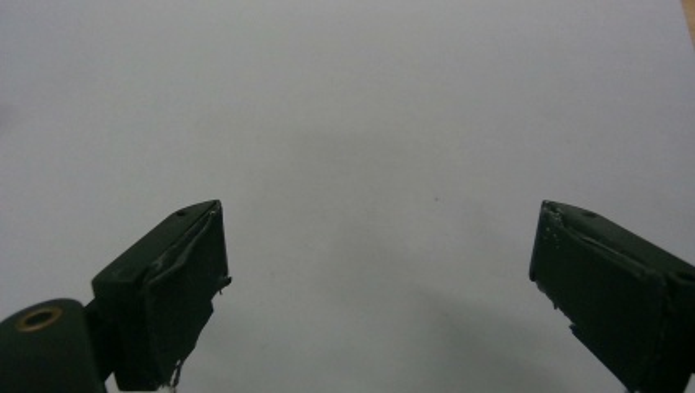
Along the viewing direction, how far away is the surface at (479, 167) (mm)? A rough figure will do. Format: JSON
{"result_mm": 163}
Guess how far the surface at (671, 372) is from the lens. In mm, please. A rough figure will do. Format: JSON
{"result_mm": 61}
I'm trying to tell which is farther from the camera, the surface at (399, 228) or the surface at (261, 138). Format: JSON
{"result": "surface at (261, 138)"}
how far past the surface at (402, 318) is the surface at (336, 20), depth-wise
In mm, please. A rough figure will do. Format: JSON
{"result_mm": 99}
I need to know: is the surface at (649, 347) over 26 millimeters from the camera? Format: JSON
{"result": true}
